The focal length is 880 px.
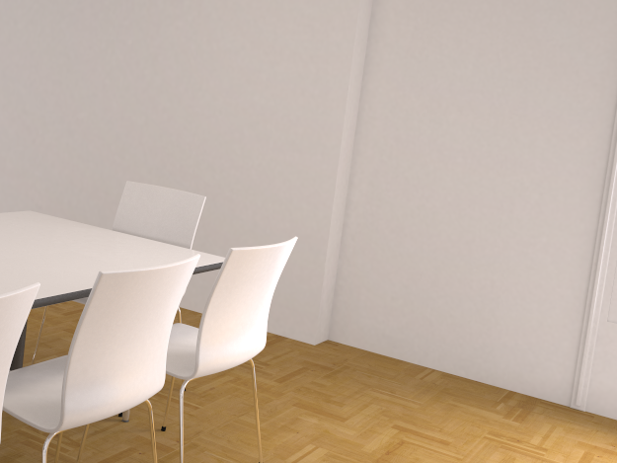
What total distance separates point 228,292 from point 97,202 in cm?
320

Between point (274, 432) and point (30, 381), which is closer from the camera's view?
point (30, 381)

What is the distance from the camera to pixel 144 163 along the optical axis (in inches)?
226

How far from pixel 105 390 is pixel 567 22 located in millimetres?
3299

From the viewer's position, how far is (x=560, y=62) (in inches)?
185

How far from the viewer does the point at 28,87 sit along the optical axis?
616 cm

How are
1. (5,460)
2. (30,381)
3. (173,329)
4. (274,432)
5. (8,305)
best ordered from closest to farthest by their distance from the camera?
(8,305) < (30,381) < (5,460) < (173,329) < (274,432)

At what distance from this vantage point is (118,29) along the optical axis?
5759 mm

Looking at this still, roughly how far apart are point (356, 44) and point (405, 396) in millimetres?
1977

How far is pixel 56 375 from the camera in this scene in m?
2.78

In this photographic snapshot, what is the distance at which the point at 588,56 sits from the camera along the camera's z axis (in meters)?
4.63

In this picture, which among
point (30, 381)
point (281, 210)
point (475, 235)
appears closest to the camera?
point (30, 381)

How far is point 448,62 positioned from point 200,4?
163 centimetres

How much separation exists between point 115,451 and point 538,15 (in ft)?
10.2

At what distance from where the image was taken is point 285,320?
5.35 m

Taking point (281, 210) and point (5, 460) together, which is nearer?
point (5, 460)

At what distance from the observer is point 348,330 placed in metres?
5.37

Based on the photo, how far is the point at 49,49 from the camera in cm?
604

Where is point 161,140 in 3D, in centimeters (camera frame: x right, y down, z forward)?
(-96, -59, 567)

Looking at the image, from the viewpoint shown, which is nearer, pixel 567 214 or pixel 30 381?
pixel 30 381

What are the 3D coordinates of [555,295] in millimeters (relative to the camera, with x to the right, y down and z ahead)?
(1306, 334, 4819)

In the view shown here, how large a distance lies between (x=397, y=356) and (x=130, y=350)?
2.90 m

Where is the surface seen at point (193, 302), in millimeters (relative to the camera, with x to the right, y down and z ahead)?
(-737, 456, 5645)
